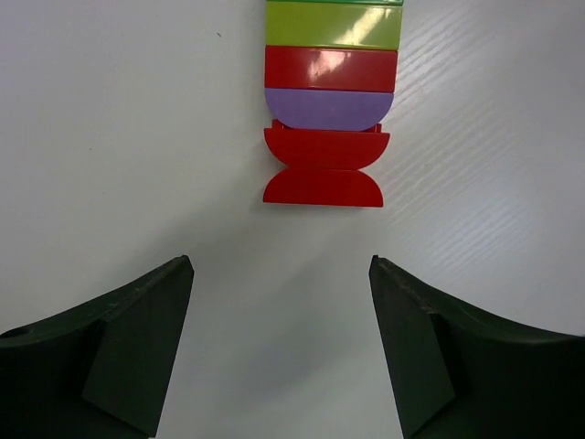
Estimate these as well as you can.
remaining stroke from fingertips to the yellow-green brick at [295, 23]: 96 millimetres.
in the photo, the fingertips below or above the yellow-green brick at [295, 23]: Below.
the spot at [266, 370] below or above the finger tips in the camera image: Below.
